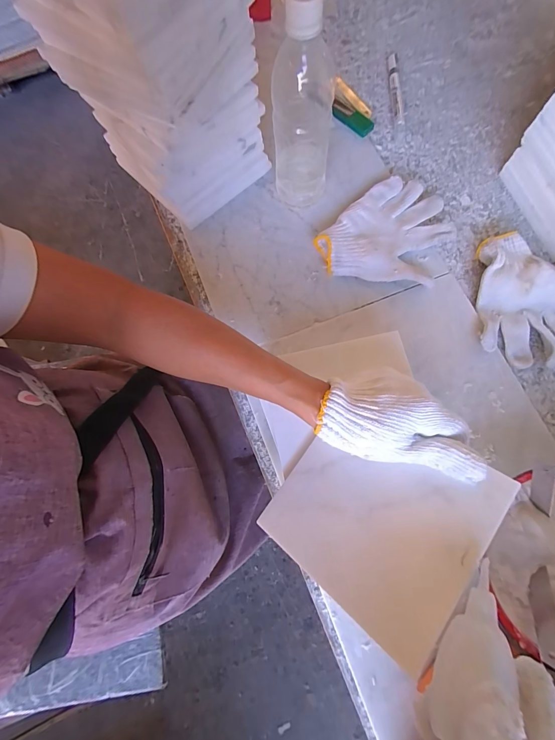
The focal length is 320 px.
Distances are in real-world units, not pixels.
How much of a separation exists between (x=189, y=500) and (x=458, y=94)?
2.360ft

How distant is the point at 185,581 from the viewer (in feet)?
1.24

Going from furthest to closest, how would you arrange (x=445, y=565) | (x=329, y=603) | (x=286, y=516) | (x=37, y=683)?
(x=37, y=683) > (x=329, y=603) > (x=286, y=516) > (x=445, y=565)

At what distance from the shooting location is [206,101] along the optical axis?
33.6 cm

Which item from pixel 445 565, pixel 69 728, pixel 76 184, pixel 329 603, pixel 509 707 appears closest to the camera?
pixel 509 707

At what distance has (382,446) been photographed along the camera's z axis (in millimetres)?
250

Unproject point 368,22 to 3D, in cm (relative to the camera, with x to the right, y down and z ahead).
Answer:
(15.5, -59.6, 54.7)

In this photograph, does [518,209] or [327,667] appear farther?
[327,667]

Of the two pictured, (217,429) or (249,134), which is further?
(217,429)

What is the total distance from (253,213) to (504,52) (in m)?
0.51

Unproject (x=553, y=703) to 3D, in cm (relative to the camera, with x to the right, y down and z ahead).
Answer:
(15.3, 18.5, 17.7)

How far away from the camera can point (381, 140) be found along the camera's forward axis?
0.48 metres

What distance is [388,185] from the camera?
427mm

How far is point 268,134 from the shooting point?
1.545ft

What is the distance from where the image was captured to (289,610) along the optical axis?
995 millimetres

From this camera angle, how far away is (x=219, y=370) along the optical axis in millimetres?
274

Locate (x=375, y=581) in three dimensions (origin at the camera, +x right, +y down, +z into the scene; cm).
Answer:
(7.6, 16.3, 24.6)

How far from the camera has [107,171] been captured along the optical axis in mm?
1441

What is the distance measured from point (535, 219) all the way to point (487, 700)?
1.711 feet

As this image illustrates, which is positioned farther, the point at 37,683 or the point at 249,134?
the point at 37,683

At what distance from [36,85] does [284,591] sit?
2.42m

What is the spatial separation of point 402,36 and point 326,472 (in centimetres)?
71.5

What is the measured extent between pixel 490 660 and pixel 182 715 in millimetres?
1164
